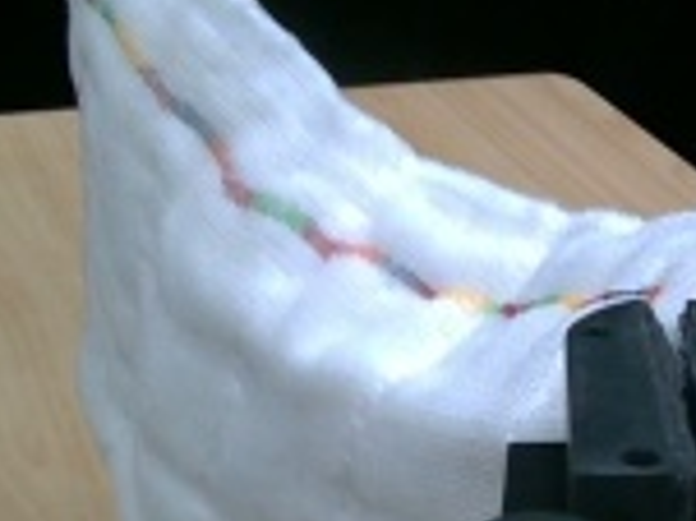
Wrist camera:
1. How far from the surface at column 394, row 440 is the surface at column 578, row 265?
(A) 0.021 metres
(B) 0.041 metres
(B)
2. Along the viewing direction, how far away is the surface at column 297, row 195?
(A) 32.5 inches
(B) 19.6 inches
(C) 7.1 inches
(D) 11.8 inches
(C)
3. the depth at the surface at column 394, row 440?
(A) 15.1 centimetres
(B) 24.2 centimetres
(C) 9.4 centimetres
(A)
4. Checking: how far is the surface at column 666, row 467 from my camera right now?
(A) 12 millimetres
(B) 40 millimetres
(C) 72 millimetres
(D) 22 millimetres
(C)
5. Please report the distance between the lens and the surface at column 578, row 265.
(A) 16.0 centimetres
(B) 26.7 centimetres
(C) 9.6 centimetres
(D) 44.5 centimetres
(A)
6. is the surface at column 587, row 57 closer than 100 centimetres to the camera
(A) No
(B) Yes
(A)
